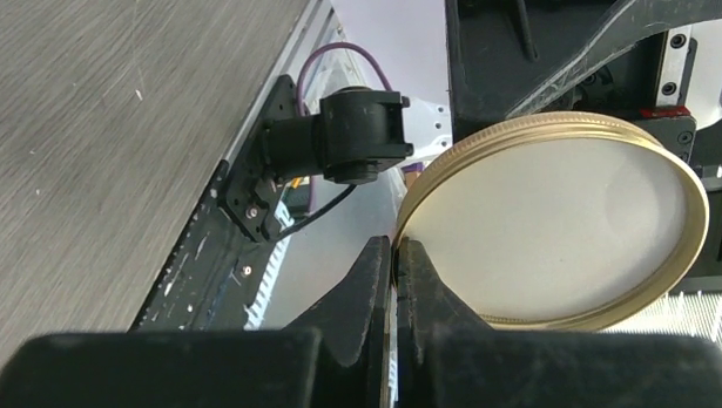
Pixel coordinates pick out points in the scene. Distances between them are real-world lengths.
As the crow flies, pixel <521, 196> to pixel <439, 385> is 11.8cm.
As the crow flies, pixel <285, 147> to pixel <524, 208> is 38.9cm.
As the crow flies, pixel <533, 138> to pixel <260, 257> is 41.5cm.
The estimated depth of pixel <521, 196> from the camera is 14.2cm.
